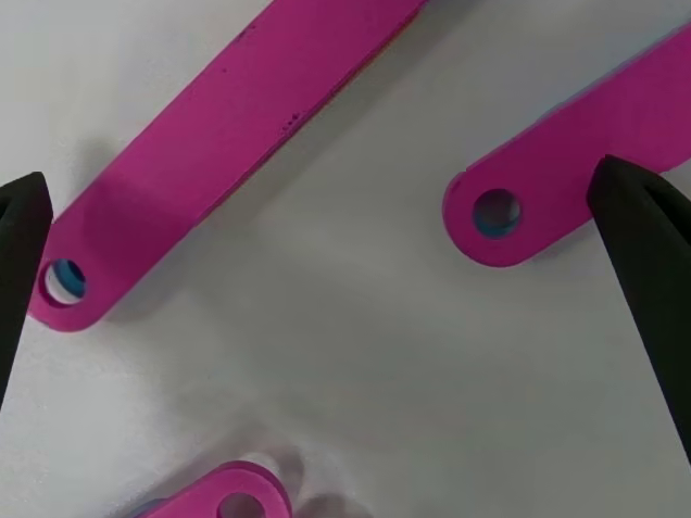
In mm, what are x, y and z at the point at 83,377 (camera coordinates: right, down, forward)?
(-54, 25, 143)

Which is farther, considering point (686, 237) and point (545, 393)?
point (545, 393)

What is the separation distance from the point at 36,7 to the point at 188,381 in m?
0.082

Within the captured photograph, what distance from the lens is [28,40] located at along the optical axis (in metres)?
0.136

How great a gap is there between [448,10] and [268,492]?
9.8cm

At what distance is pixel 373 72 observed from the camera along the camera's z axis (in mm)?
138

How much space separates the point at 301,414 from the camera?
0.145m

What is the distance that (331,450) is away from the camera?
146 mm

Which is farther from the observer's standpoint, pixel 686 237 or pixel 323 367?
pixel 323 367

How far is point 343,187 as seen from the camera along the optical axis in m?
0.140

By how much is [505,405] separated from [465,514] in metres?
0.024

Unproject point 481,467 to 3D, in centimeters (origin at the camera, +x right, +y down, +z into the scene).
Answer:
(2.7, 4.1, 14.7)

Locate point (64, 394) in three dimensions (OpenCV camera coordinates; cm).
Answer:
(-5.8, 2.8, 14.3)

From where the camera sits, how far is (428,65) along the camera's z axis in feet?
0.453

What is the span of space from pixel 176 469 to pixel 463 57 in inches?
3.96

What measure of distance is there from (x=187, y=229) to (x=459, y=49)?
0.063 meters

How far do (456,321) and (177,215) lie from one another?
58mm

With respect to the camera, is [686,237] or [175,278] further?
[175,278]

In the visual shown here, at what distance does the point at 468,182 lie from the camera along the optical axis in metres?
0.133

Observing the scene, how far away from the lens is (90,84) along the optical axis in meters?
0.137

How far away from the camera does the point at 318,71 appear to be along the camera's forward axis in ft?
0.420
